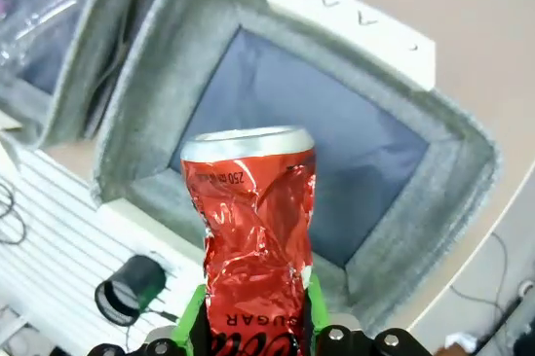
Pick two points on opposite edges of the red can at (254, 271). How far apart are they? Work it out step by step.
Real span ≈ 4.2 cm
Edges: (206, 277), (311, 266)
Apparent span = √((311 − 206)² + (277 − 266)²) = 106 px
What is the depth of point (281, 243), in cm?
12.9
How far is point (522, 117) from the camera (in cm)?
27.3
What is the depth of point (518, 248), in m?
1.01
